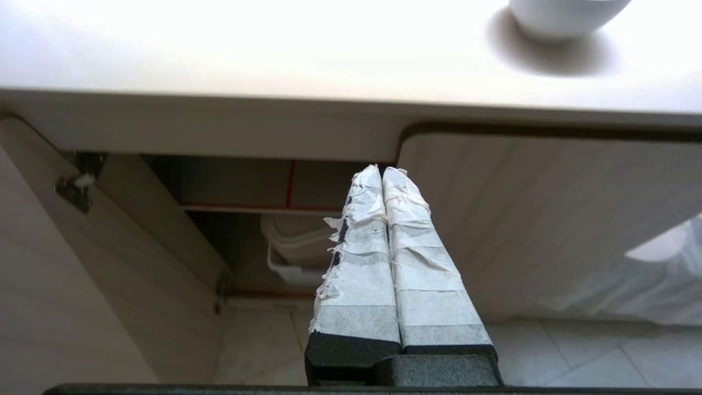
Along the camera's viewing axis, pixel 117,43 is 0.335m out.
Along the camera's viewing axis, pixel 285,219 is 0.815m out.
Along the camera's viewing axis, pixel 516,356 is 1.058m out.
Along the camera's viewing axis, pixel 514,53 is 0.347m out.
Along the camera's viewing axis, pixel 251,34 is 0.349m out.
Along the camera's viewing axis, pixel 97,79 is 0.311m out.
